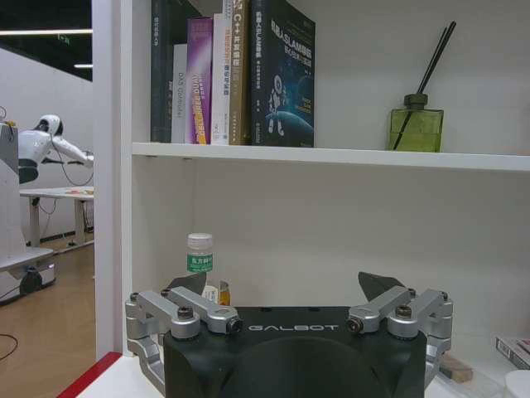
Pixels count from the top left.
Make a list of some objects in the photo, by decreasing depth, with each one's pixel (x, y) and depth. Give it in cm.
- white table: [80, 195]; 302.8 cm
- green glass diffuser bottle: [414, 128]; 59.4 cm
- small amber bottle: [224, 291]; 57.9 cm
- dark blue book: [283, 39]; 54.0 cm
- white book: [180, 59]; 53.3 cm
- dark blue book: [169, 17]; 52.2 cm
- purple book: [199, 71]; 52.0 cm
- white book: [219, 109]; 51.2 cm
- brown book: [239, 133]; 49.1 cm
- white book: [227, 16]; 48.6 cm
- white table: [124, 379]; 46.7 cm

